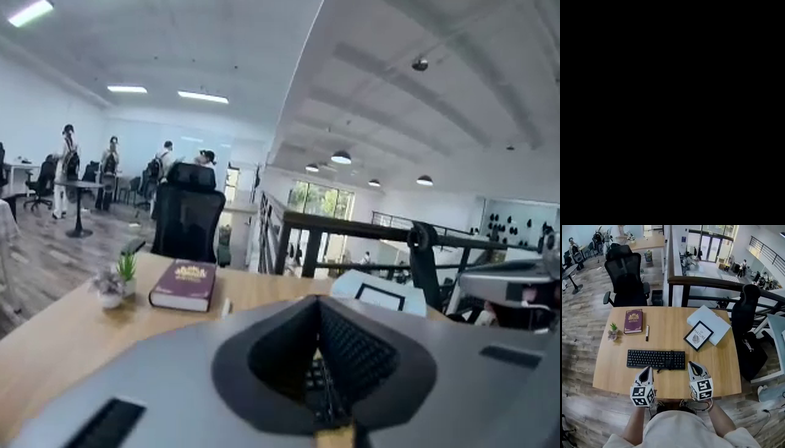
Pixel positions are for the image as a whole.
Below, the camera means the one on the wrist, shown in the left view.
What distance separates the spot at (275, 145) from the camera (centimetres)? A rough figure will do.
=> Its depth is about 412cm.
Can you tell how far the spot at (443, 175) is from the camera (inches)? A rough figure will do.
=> Somewhere near 178in.
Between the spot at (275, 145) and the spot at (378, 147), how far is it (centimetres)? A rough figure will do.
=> About 342cm.
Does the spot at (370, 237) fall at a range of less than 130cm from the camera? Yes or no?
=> yes
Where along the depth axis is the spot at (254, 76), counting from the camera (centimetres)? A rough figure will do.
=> I'd estimate 355cm.
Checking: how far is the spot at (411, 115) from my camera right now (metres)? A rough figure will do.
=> The depth is 3.16m.
